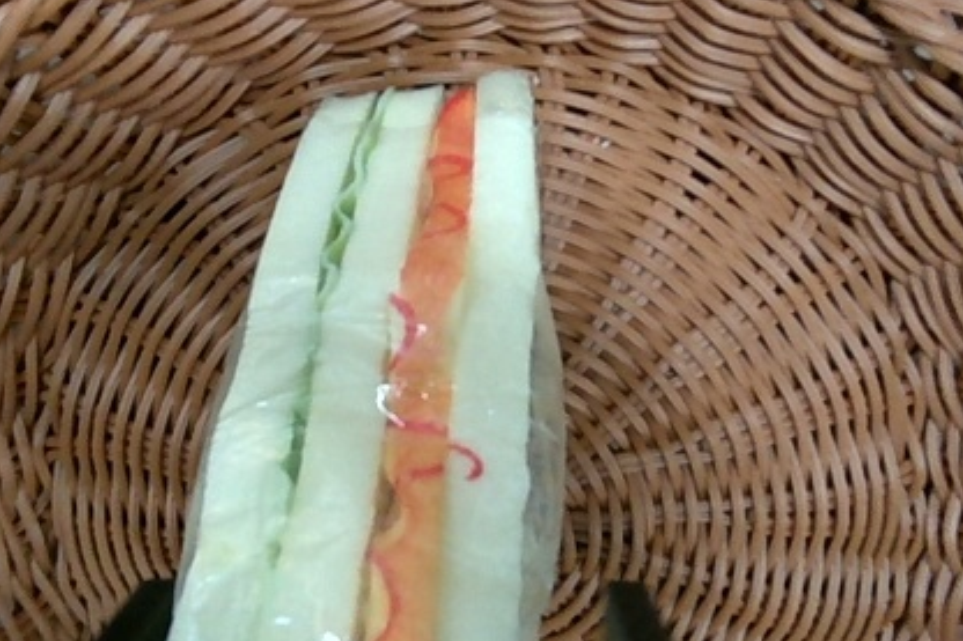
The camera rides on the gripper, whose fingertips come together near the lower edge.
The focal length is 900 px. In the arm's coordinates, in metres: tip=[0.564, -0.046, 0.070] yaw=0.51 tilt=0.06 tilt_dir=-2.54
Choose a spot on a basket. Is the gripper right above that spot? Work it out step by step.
Basket: at (873, 276)
Where the gripper would land: (400, 611)
Error right in the picture ≈ 0.103 m
Error up in the picture ≈ 0.055 m
Picture right, in the arm's axes = (cos(yaw), sin(yaw)) = (cos(0.51), sin(0.51)) = (0.873, 0.488)
Picture up, in the arm's axes = (-sin(yaw), cos(yaw)) = (-0.488, 0.873)
Move = error right × picture right + error up × picture up = 0.103 × (0.873, 0.488) + 0.055 × (-0.488, 0.873) = (0.063, 0.098) m
New position = tip + move = (0.564, -0.046) + (0.063, 0.098) = (0.627, 0.052) m
Distance to move = √(0.063² + 0.098²) = 0.117 m
Lined up (within 0.02 m)? 0.117 ≥ 0.02, so no
